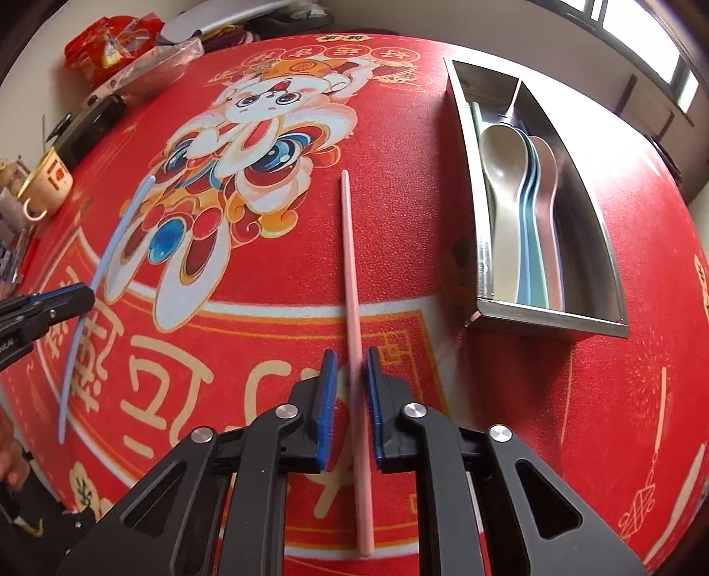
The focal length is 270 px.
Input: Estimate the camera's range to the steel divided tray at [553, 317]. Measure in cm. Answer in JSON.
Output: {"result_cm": 8.9}
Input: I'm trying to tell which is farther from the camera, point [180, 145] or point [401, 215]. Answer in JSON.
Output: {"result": "point [180, 145]"}
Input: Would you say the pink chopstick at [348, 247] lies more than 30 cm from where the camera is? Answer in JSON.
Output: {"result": false}
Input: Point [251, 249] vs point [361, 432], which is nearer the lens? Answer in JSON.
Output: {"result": "point [361, 432]"}
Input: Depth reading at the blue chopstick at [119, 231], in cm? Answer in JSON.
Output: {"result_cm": 14.4}
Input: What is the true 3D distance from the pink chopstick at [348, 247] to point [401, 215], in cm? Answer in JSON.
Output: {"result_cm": 4.0}
